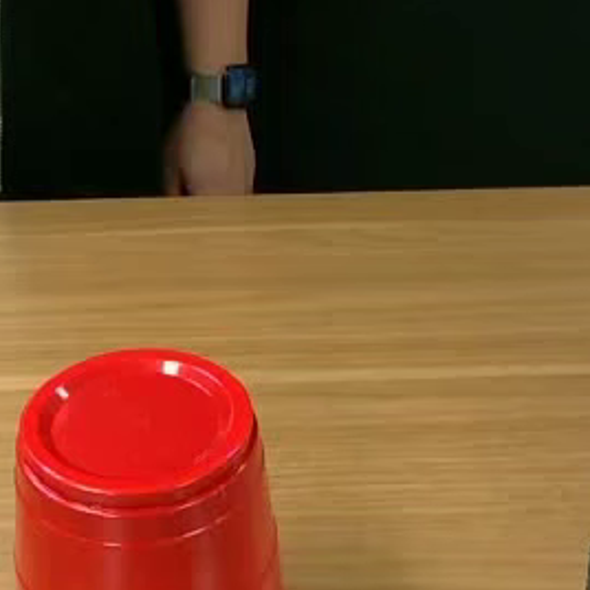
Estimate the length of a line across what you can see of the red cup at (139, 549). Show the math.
Real size: about 7.0 cm
Opposite edges: (16, 549), (276, 549)
Apparent size = 276 - 16 = 260 px
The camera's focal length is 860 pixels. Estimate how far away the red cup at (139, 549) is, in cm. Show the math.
Distance = focal length * real size / apparent size = 860 * 7.0 / 260 = 23.2 cm
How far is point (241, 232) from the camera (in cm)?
58.3
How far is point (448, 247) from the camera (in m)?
0.549
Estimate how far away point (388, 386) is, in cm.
42.0
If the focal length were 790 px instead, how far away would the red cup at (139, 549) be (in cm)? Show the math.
Distance = focal length * real size / apparent size = 790 * 7.0 / 260 = 21.3 cm
